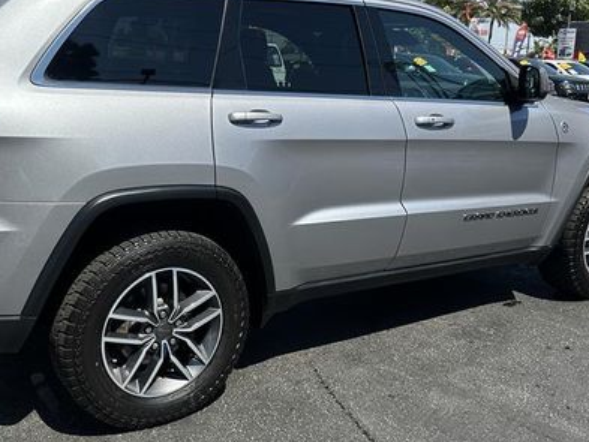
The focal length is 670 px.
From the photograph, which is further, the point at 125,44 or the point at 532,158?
the point at 532,158

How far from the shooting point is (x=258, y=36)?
2.95 metres

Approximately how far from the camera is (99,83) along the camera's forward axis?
2494 mm

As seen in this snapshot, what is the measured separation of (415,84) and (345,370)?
150cm

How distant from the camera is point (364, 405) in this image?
122 inches

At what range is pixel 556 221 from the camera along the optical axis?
13.8 feet

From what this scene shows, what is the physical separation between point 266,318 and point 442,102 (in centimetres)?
144

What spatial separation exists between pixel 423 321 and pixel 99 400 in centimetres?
215

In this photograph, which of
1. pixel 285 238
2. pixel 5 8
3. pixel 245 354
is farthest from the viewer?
pixel 245 354

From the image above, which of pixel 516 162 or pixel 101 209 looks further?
pixel 516 162

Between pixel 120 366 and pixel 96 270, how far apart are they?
472mm

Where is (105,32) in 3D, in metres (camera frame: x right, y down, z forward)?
(-0.75, -0.75, 2.55)

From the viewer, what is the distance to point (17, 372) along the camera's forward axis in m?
3.22

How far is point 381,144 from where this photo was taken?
10.6 ft

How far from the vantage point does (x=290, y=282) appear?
310 centimetres

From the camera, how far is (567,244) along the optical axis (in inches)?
169

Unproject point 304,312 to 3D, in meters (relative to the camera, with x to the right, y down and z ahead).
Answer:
(0.06, 0.57, 4.23)

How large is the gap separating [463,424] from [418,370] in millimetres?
500

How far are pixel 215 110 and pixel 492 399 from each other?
1858 mm

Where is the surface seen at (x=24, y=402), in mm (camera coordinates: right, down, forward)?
(-1211, 814, 2956)

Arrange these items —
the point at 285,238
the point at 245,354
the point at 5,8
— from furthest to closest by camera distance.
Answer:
the point at 245,354 → the point at 285,238 → the point at 5,8

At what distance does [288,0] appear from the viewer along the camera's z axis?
308 centimetres

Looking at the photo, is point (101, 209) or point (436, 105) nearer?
point (101, 209)
